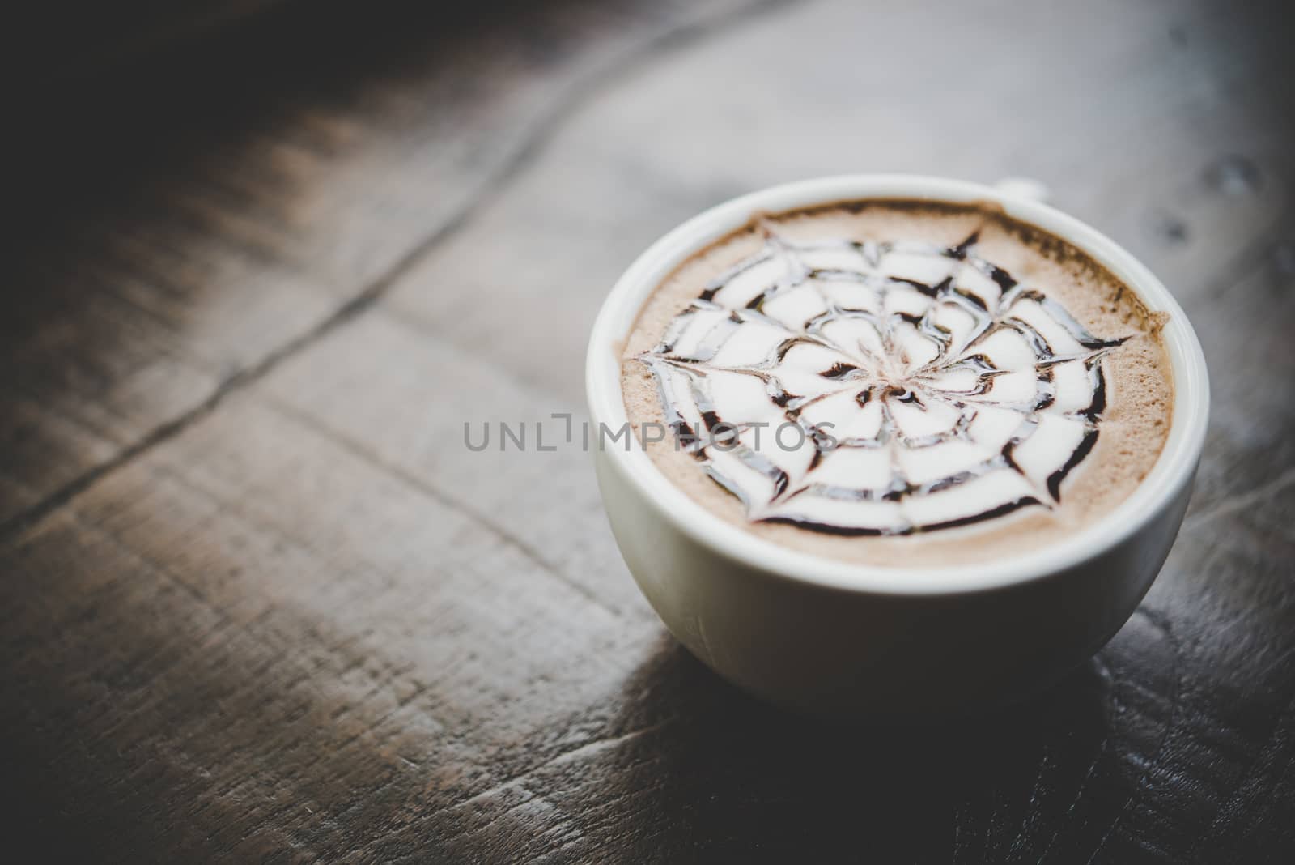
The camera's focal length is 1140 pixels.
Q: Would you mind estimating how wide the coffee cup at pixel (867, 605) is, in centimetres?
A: 9.3 centimetres.
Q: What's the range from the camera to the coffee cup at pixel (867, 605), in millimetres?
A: 175 millimetres.
